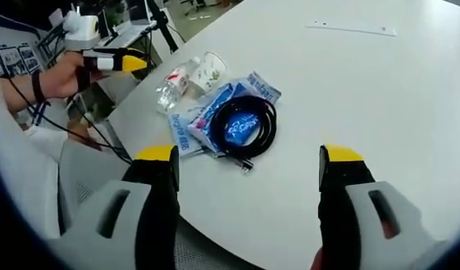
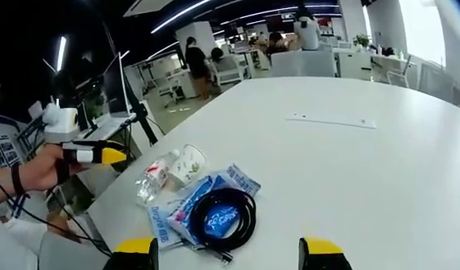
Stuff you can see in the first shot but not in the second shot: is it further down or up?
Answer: Down
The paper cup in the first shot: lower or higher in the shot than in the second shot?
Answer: Higher
